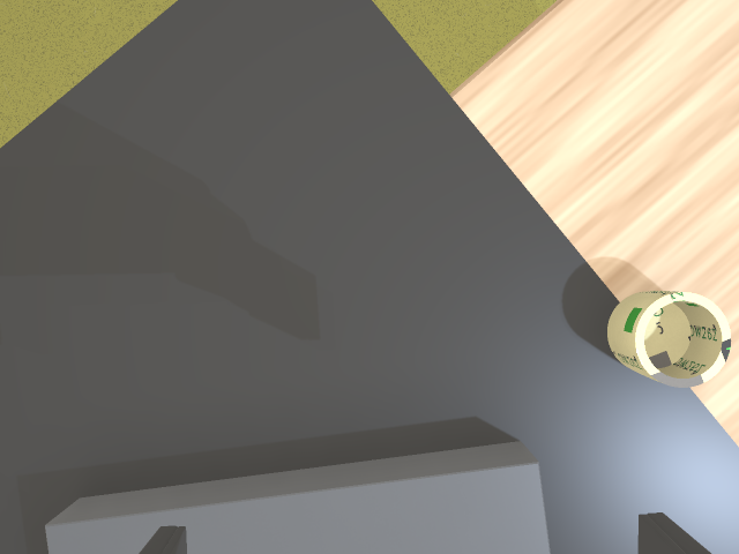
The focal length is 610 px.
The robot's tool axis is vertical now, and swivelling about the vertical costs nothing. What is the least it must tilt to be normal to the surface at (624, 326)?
89°
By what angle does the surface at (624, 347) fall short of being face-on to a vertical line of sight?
89°
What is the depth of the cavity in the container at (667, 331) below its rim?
2.1 centimeters
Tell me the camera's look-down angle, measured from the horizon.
89°
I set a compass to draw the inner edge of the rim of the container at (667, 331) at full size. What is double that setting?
2.9 centimeters
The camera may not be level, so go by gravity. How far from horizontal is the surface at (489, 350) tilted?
0°
